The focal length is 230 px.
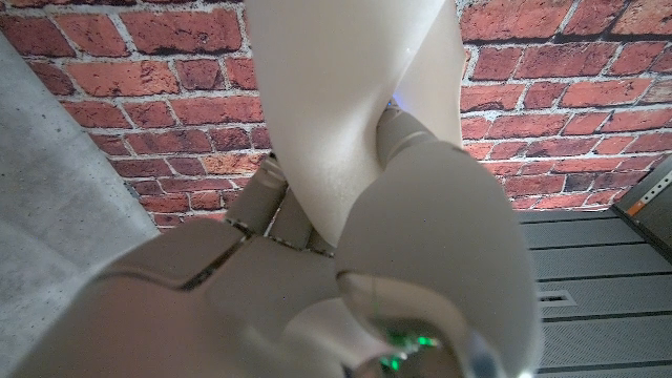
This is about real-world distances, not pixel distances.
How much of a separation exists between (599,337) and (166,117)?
201.1 cm

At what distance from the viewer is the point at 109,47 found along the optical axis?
418 millimetres

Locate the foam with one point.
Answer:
[336,105]

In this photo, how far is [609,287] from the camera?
1.357 metres

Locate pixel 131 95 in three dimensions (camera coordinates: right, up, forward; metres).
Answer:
(-0.425, 0.192, 0.475)

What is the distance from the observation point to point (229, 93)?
0.486 metres

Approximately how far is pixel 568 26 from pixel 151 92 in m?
0.810

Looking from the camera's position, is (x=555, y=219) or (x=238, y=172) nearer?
(x=238, y=172)

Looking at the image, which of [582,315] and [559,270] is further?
[559,270]

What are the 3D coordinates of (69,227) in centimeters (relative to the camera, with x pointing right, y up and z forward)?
(-64.8, -6.7, 55.9)

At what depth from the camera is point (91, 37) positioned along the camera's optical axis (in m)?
0.406

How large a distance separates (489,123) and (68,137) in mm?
1015

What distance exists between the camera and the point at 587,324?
4.044 ft

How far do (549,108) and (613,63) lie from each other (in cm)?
11.6

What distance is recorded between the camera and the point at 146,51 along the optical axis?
0.424 meters

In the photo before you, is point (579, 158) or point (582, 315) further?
point (582, 315)

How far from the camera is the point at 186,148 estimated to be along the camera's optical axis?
0.571 metres

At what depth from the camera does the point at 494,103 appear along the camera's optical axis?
1.727 ft
